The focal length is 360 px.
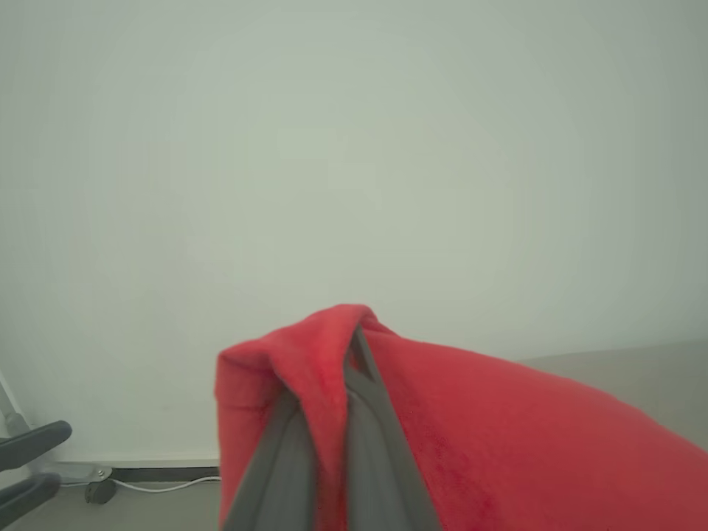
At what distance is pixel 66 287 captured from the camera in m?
0.697

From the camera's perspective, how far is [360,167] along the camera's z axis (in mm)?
611

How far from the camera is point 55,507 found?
0.753 m

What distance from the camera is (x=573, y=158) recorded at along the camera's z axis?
0.588 metres

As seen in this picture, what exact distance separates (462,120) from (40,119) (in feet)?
2.367

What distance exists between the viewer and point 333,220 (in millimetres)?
635

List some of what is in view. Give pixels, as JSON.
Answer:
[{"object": "red clothing", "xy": [483, 436]}]

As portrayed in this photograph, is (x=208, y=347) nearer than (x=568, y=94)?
No

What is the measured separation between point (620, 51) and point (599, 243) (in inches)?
10.94

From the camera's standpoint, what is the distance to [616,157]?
0.583 m

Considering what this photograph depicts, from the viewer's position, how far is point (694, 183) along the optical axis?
585mm

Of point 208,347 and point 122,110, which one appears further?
point 208,347

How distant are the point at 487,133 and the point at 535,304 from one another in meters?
0.302

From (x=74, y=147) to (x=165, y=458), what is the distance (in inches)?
27.94

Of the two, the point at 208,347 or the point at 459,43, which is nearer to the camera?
the point at 459,43

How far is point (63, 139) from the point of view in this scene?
2.031 feet

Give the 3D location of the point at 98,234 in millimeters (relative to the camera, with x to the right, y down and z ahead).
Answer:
(-490, -62, 663)

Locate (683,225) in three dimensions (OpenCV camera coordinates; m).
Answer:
(0.525, -0.064, 0.603)
